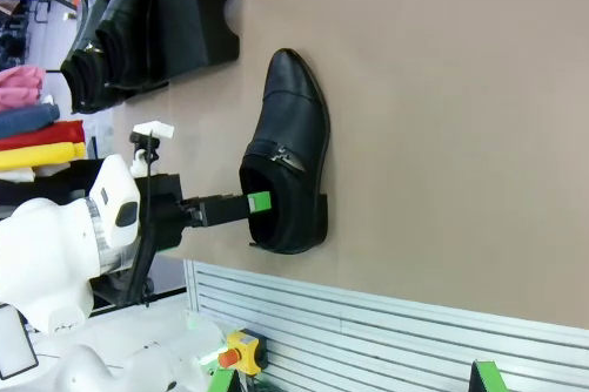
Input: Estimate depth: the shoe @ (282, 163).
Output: 49.6 centimetres
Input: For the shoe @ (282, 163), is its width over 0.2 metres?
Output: Nope
